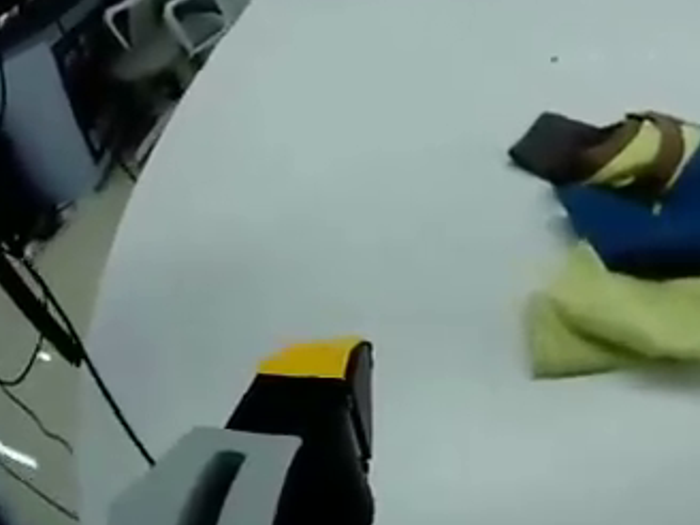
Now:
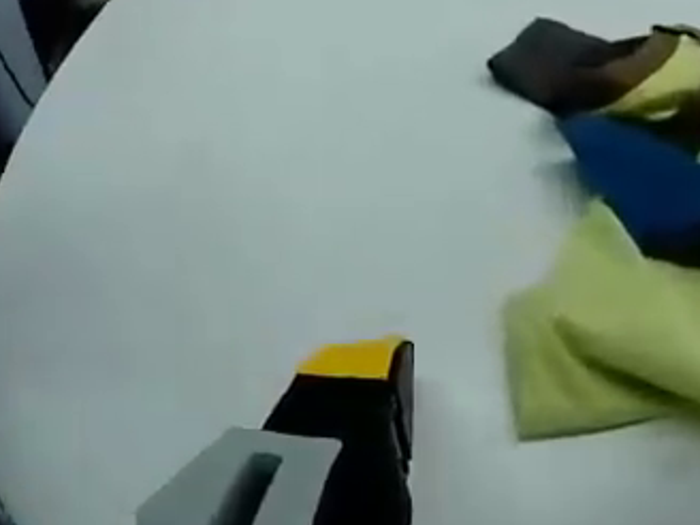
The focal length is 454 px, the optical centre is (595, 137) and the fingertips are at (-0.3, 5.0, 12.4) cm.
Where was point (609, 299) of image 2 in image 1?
[589, 296]
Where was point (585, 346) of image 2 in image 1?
[575, 322]
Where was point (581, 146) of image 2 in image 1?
[571, 206]
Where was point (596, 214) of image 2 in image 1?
[581, 248]
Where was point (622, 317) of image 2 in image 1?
[597, 306]
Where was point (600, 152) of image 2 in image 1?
[583, 210]
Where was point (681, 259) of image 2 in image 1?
[636, 273]
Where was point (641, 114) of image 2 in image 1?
[610, 182]
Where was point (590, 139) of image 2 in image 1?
[577, 202]
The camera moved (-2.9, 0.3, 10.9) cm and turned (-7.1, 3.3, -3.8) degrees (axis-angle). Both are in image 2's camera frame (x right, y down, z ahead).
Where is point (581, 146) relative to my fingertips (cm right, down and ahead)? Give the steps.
Same point in image 1: (571, 206)
Lens distortion: small
Without the rotation = (571, 206) rotated by (7.1, -3.3, 3.8) degrees = (542, 147)
Parallax in x = 542 - 581 = -39 px
Pixels from centre = 542 - 595 = -53 px
Depth = (focal length × move right - pixels from centre × move ahead) / parallax = (454 × (-2.9) - (-53) × 10.9) / (-39) = (-1316.6 - (-577.7)) / (-39) = -738.9 / (-39) = 18.9 cm
Right of the camera = (x - centre x) × depth / focal length = (581 - 595) × 18.9 / 454 = -0.6 cm
Down from the camera = (y - centre y) × depth / focal length = (146 - 137) × 18.9 / 454 = 0.4 cm
From the fingertips = (right, down, depth) - fingertips = (-0.6, 0.4, 18.9) - (-0.3, 5.0, 12.4) = (-0.3, -4.6, 6.5) cm
Between the fingers? no
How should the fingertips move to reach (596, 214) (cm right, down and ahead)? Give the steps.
Same point in image 1: (581, 248)
Lens distortion: small
Without the rotation = (581, 248) rotated by (7.1, -3.3, 3.8) degrees = (550, 188)
Parallax in x = 550 - 596 = -46 px
Pixels from centre = 550 - 595 = -45 px
Depth = (focal length × move right - pixels from centre × move ahead) / parallax = (454 × (-2.9) - (-45) × 10.9) / (-46) = (-1316.6 - (-490.5)) / (-46) = -826.1 / (-46) = 18.0 cm
Right of the camera = (x - centre x) × depth / focal length = (596 - 595) × 18.0 / 454 = 0.0 cm
Down from the camera = (y - centre y) × depth / focal length = (214 - 137) × 18.0 / 454 = 3.1 cm
From the fingertips = (right, down, depth) - fingertips = (0.0, 3.1, 18.0) - (-0.3, 5.0, 12.4) = (0.3, -1.9, 5.6) cm
Between the fingers? no
